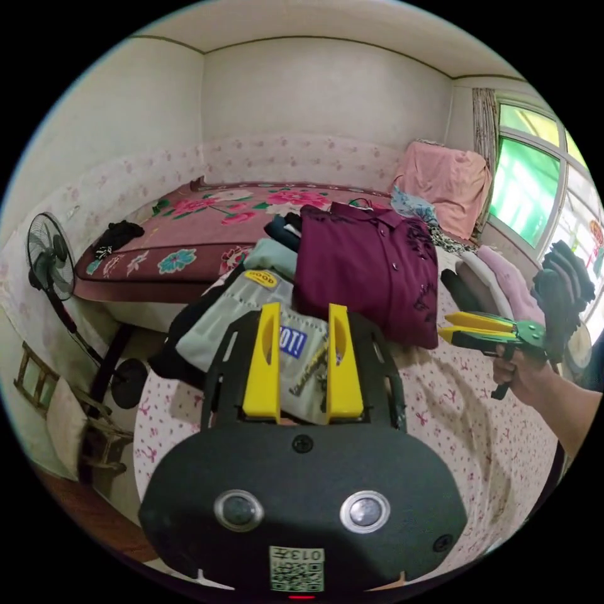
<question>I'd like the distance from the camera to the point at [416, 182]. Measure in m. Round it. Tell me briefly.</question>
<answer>Somewhere near 1.5 m.</answer>
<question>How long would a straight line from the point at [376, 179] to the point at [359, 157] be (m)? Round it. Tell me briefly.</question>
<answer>0.4 m or so.</answer>
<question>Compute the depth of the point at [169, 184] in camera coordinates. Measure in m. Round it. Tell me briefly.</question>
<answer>Looks like 1.3 m.</answer>
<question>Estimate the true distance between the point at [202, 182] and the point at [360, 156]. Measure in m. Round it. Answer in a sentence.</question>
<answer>That's roughly 2.2 m.</answer>
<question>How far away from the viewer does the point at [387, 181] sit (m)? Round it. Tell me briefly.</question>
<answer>Depth: 1.9 m.</answer>
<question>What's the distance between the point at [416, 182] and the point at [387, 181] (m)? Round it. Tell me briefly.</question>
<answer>About 0.6 m.</answer>
